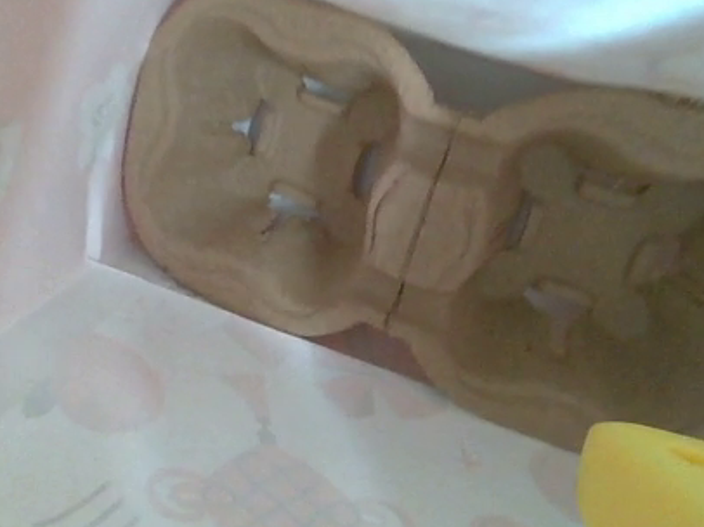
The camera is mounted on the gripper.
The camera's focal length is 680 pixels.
(1) how far ahead along the gripper direction is the cardboard carrier at 451,253
Answer in centimeters. Format: JSON
Solution: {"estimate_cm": 11.2}
(2) The cardboard carrier at 451,253 is on the left or the right of the end effector? Format: JSON
Solution: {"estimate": "right"}
